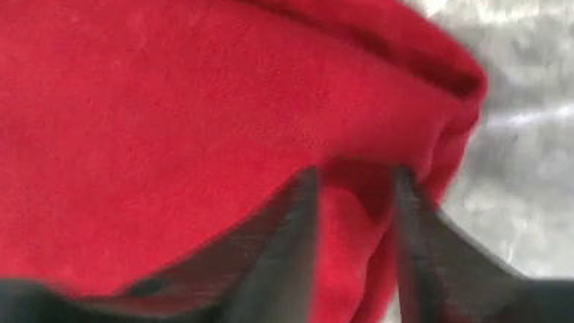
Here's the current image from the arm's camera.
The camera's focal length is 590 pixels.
Relative to the jaws, the side-to-side position of the red cloth near x=123, y=57 is 0.063m to the left.
The remaining forward travel before the fingers are even with the red cloth near x=123, y=57 is 0.029m.
